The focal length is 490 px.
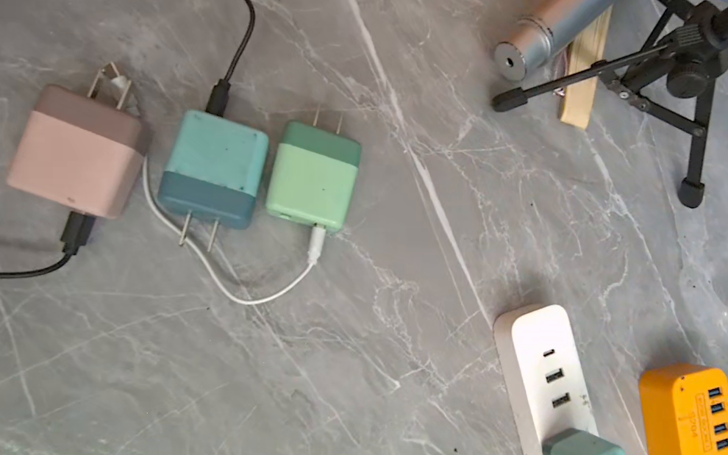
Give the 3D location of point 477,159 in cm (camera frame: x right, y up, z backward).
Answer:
(7.5, 4.1, -31.2)

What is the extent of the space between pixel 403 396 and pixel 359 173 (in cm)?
12.4

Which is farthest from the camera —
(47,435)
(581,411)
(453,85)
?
(453,85)

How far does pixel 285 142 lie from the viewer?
0.867ft

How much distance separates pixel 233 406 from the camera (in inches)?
10.50

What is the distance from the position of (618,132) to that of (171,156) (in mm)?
289

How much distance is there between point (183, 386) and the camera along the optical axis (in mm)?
265

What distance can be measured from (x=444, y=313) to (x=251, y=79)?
167 millimetres

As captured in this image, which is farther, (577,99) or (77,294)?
(577,99)

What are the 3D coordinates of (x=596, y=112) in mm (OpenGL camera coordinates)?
(169, 79, -336)

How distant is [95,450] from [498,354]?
0.212m

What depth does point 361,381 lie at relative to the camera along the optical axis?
0.280m

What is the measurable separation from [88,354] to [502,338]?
212 millimetres

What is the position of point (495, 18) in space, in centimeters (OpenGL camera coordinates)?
(9.2, 13.4, -33.0)

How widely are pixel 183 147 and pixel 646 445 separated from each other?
33.1 cm

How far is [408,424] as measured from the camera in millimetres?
281

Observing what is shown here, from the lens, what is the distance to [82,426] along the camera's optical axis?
10.04 inches

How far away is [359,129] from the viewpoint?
30.0 cm

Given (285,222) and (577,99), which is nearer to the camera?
(285,222)

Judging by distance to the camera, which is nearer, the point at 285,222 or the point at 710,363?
the point at 285,222

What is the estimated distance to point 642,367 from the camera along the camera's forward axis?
31.5cm

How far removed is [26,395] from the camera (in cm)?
25.3

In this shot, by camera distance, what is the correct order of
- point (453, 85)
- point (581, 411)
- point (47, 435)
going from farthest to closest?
point (453, 85) → point (581, 411) → point (47, 435)
